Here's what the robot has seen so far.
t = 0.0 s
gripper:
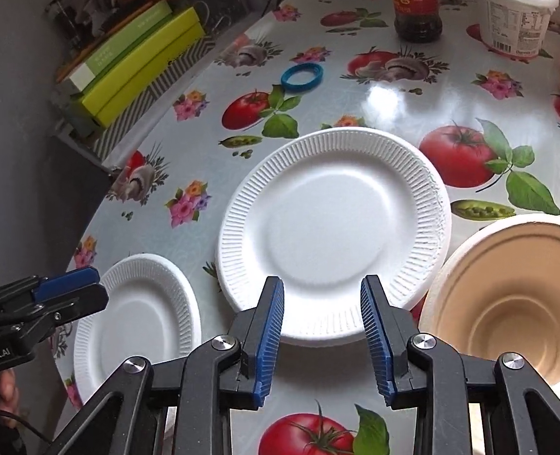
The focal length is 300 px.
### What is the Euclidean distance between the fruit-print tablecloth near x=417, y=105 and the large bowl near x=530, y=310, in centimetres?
21.1 cm

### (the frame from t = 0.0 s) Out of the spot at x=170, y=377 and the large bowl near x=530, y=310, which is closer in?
the spot at x=170, y=377

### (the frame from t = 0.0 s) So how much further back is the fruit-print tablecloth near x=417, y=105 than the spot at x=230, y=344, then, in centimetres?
16.8 cm

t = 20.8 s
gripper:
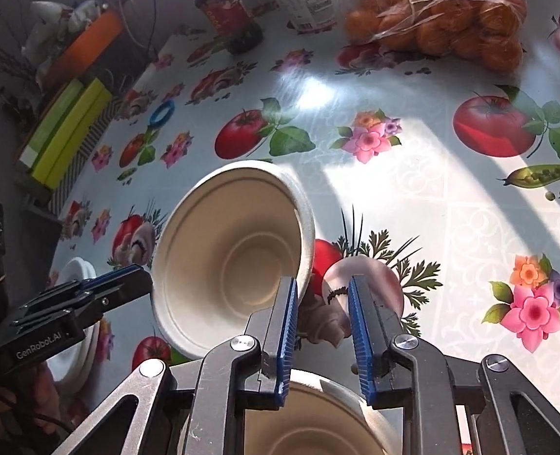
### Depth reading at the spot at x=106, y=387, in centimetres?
25.7 cm

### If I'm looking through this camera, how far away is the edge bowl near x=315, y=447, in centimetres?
14.3 cm

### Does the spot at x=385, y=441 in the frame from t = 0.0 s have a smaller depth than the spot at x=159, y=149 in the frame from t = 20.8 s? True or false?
true

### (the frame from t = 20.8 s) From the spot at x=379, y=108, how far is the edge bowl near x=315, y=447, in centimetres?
26.3 cm

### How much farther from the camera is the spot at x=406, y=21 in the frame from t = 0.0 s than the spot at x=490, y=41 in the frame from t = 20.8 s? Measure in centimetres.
11.4 cm

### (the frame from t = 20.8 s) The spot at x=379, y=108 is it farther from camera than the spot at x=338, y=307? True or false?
true

